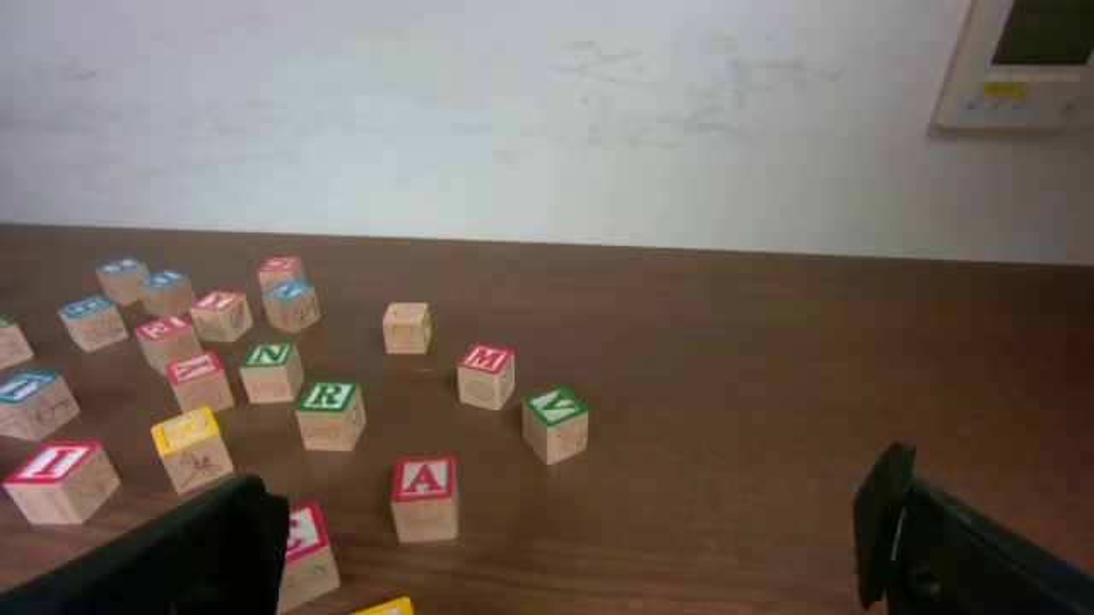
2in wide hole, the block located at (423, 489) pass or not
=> yep
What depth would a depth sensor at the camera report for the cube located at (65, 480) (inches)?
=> 11.1in
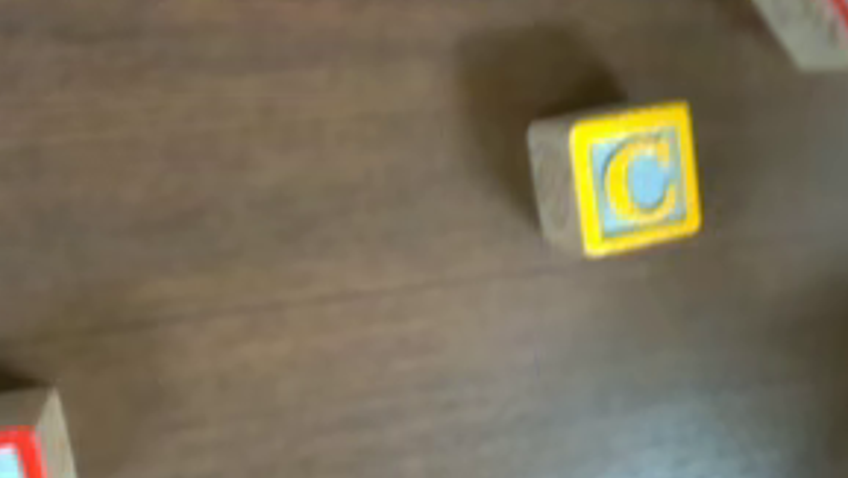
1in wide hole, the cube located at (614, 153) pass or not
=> nope
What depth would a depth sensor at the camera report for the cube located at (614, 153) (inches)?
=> 8.5in
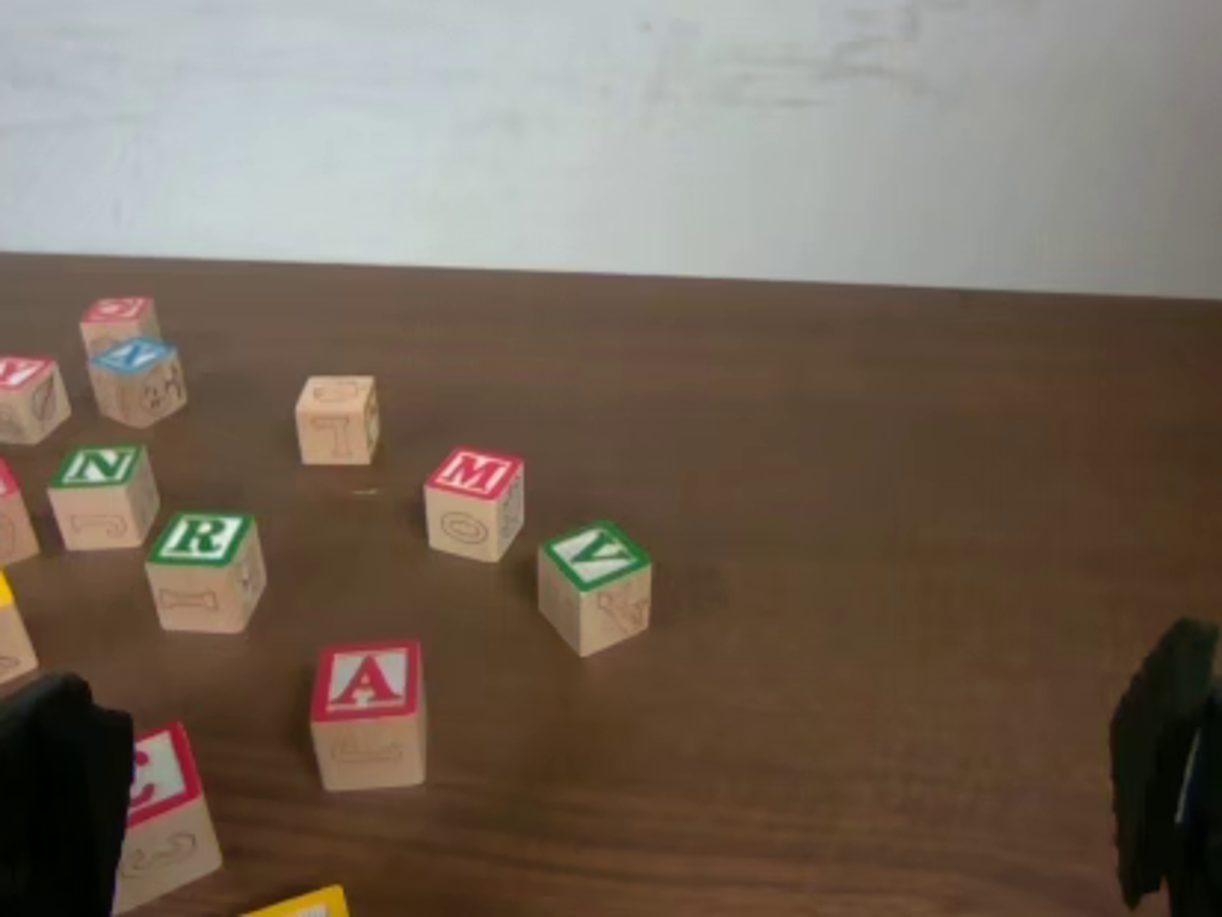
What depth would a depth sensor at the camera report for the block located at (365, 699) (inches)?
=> 10.9in
